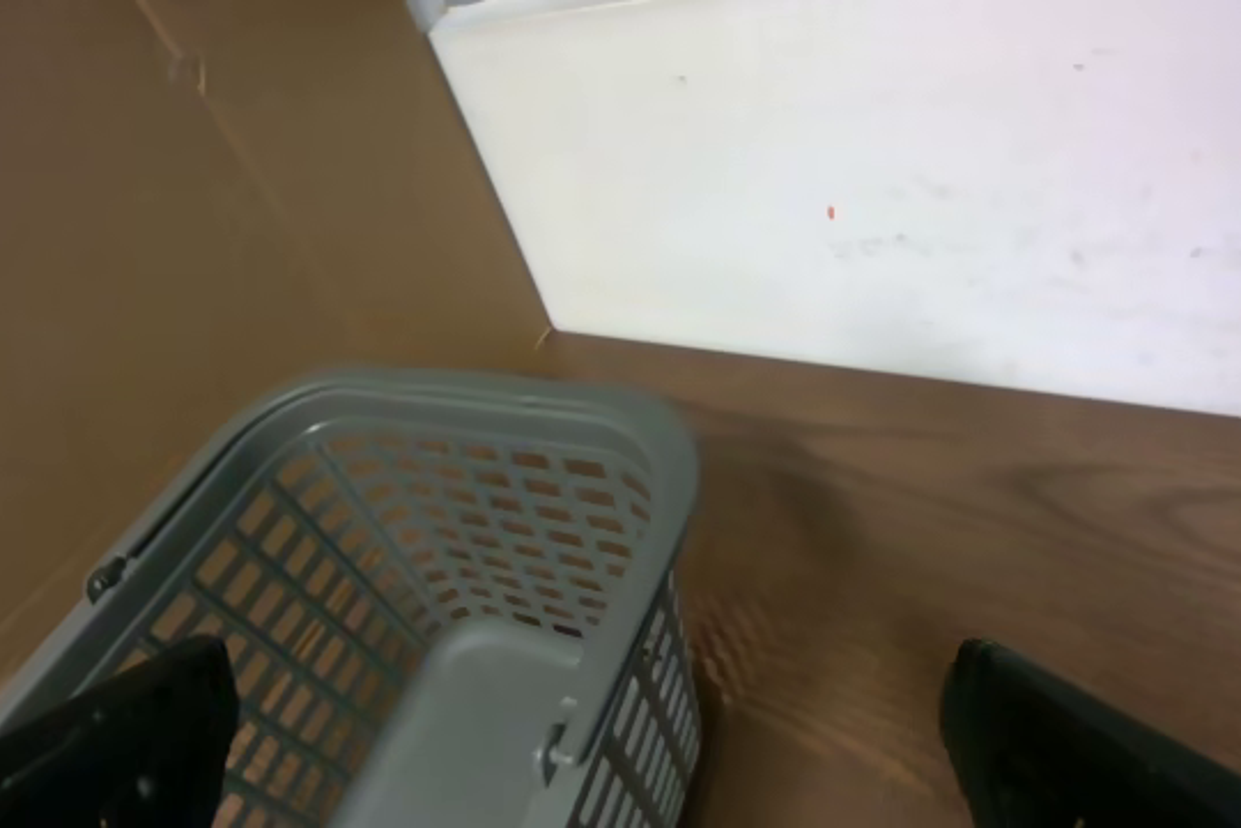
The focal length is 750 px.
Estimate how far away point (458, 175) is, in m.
0.748
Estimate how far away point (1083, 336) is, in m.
0.579
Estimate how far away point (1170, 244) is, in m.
0.500
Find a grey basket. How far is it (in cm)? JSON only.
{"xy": [417, 530], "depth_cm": 53.2}
